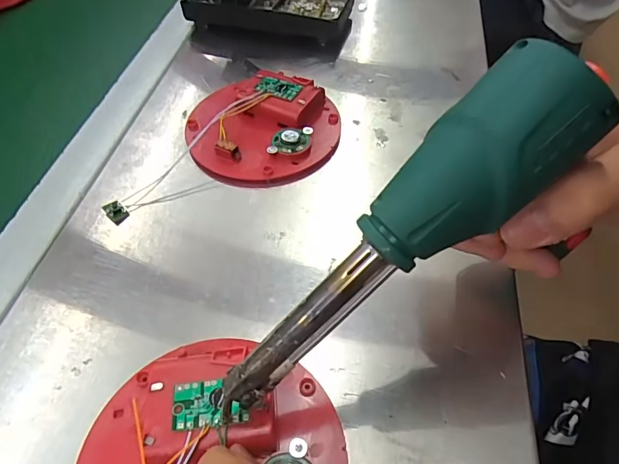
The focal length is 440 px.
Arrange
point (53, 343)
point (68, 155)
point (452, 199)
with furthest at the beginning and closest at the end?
point (68, 155), point (53, 343), point (452, 199)

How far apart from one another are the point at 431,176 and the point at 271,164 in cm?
19.2

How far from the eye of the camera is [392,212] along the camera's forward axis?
5.96 inches

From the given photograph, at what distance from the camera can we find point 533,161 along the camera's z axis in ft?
0.463

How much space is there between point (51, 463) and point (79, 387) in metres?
0.036

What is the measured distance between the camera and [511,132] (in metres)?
0.137

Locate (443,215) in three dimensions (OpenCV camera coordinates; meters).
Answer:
(0.044, -0.005, 0.146)

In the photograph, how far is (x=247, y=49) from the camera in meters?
0.473

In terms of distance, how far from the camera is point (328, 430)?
0.210m

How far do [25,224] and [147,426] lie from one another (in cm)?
18.7

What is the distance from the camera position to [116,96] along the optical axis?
15.71 inches

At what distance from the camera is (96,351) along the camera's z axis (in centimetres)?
24.5

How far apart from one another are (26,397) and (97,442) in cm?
5.3

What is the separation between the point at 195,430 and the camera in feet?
0.643

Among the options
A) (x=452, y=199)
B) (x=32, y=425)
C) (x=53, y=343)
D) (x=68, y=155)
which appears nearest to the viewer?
(x=452, y=199)

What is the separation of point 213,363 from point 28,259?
16.1 centimetres

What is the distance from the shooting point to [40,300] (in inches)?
10.56

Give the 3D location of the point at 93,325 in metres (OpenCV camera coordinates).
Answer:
(-0.124, 0.054, 0.255)

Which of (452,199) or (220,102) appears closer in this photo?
(452,199)

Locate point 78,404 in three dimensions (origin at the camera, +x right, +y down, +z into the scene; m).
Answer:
(-0.119, 0.089, 0.228)

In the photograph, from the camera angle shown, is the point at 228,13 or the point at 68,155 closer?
the point at 68,155

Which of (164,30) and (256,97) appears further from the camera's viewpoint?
(164,30)

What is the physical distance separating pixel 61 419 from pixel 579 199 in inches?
9.98
